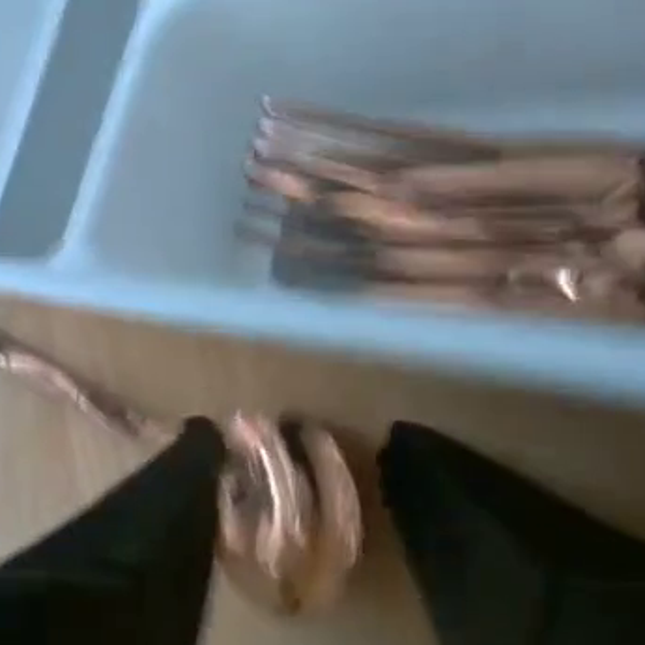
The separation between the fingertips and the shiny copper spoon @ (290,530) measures 0.021 metres.
